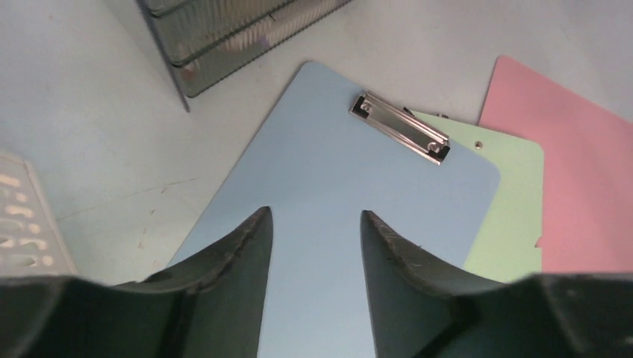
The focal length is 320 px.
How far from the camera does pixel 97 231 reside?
9.64 inches

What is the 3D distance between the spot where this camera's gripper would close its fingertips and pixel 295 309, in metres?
0.137

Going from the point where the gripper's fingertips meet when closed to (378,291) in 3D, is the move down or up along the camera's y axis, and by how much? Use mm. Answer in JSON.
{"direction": "down", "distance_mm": 18}

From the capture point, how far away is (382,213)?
284mm

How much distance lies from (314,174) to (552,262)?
0.247m

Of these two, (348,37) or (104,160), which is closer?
(104,160)

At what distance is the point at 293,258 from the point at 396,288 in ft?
0.629

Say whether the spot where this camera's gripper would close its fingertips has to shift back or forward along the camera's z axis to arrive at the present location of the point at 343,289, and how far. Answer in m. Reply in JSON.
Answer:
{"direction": "forward", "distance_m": 0.115}

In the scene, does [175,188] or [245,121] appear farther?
[245,121]

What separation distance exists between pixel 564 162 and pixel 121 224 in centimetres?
43.4

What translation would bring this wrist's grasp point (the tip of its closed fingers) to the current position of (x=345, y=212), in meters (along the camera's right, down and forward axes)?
(0.026, 0.011, 0.130)

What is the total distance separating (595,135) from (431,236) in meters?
0.251

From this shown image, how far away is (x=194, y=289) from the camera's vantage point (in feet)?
0.207

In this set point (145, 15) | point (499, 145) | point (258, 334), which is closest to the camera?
point (258, 334)

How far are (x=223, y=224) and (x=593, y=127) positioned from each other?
418 mm

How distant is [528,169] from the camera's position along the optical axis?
0.318m

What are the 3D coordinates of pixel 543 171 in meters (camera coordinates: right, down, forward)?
(0.227, -0.008, 0.320)

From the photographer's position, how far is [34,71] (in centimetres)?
26.2

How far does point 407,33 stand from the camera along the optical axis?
0.346 meters

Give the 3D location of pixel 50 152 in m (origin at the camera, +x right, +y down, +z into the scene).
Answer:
(-0.211, -0.022, 0.251)

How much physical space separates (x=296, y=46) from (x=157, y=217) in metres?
0.202

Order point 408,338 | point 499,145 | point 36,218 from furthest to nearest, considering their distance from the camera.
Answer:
point 499,145 → point 36,218 → point 408,338

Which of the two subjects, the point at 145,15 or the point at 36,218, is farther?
the point at 36,218

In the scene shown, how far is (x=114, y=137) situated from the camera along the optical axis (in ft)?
0.860

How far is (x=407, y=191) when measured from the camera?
29.1cm

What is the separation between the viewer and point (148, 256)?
24.8cm

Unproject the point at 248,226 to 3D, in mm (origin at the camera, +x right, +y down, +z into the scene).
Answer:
(-26, 17, 121)
